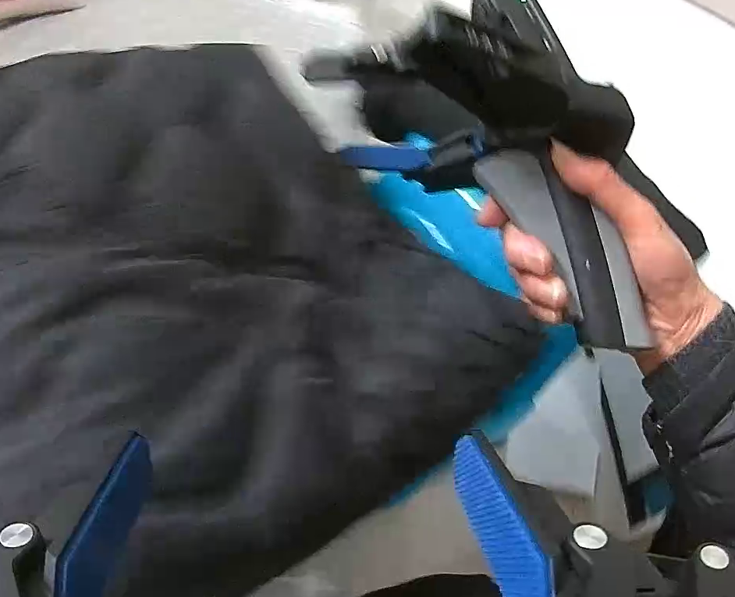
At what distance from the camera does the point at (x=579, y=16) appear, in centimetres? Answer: 124cm
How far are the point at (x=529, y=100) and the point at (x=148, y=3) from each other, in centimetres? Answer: 90cm
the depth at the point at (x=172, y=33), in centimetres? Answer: 69cm
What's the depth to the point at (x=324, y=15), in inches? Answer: 40in
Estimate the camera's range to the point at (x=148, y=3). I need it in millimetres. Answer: 758mm
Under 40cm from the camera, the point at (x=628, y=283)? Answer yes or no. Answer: Yes
